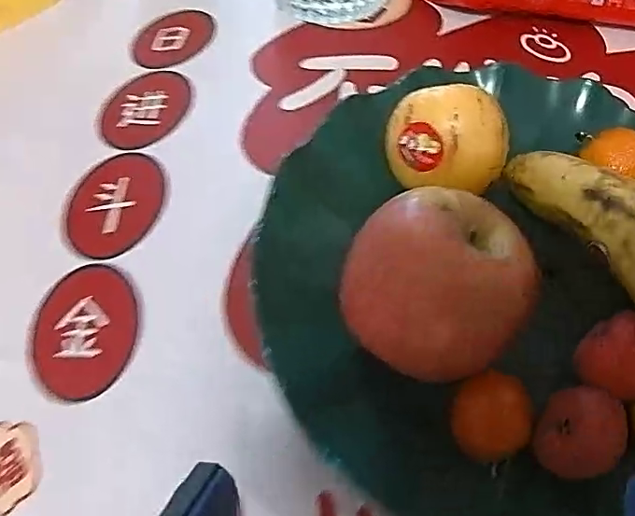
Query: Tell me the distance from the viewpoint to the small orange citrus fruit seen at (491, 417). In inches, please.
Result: 7.1 inches
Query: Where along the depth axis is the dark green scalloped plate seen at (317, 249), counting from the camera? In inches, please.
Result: 9.0 inches
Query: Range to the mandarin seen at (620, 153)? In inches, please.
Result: 9.0 inches
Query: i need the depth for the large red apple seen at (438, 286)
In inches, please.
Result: 6.8 inches
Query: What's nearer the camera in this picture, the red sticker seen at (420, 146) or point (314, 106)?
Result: the red sticker seen at (420, 146)
